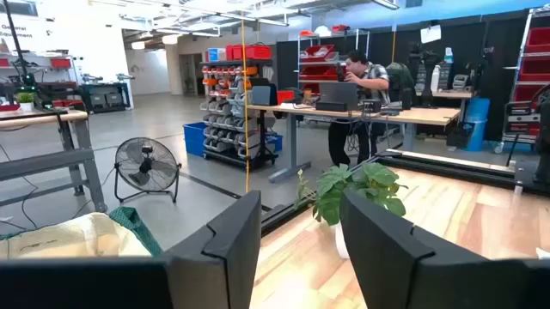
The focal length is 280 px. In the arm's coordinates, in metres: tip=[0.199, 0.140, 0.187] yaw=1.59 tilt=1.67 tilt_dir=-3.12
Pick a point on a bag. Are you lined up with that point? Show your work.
Bag: at (70, 236)
Going straight down, the gripper lands: below the image
Error right in the image ≈ -0.168 m
Error up in the image ≈ 0.086 m
Image right, in the arm's axes = (cos(yaw), sin(yaw)) = (cos(1.59), sin(1.59)) = (-0.019, 1.000)
Image up, in the arm's axes = (-sin(yaw), cos(yaw)) = (-1.000, -0.019)
Move = error right * image right + error up * image up = -0.168 * (-0.019, 1.000) + 0.086 * (-1.000, -0.019) = (-0.083, -0.170) m
Target = tip + move = (0.199, 0.140) + (-0.083, -0.170) = (0.116, -0.030) m
Length of the move = sqrt((-0.083)^2 + (-0.170)^2) = 0.189 m
Lined up (within 0.02 m)? 0.189 >= 0.02, so no
